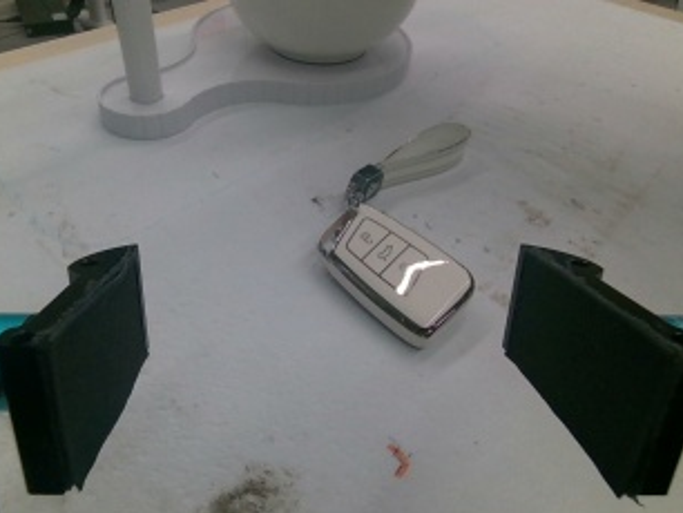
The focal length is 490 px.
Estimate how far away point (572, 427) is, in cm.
8.6
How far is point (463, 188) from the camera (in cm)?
27.1
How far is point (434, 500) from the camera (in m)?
0.156
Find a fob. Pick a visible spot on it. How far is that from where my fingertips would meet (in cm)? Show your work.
Where the fingertips would meet: at (325, 299), depth ≈ 11.4 cm
Fob: at (402, 277), depth ≈ 19.9 cm
Ahead = object depth - fingertip depth = 19.9 - 11.4 = 8.5 cm
Right of the fingertips ≈ 3.9 cm
Down from the fingertips ≈ -0.3 cm
Distance = √(ahead² + right² + down²) = √(8.5² + 3.9² + (-0.3)²) = 9.4 cm
